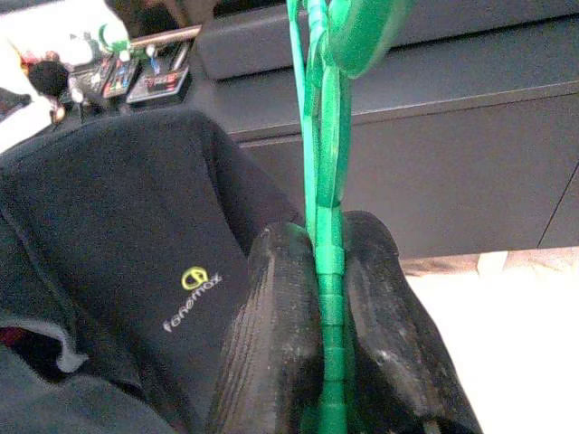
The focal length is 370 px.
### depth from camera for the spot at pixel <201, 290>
32.9 cm

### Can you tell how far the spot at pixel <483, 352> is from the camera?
77.4 cm

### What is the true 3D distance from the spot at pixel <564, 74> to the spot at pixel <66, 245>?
54.7 cm

